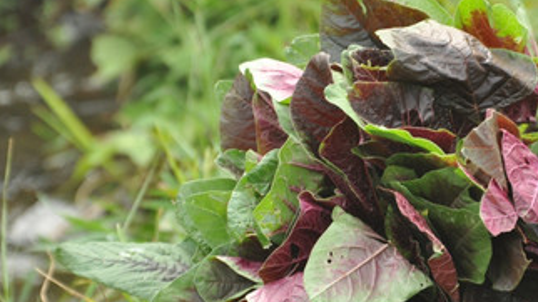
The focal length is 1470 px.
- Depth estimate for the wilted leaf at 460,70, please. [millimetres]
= 989
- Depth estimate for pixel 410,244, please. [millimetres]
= 994
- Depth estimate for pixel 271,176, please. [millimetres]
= 1043
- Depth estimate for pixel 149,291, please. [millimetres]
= 1054
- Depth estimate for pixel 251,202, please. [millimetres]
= 1038
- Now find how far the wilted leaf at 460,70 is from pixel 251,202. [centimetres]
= 17.6
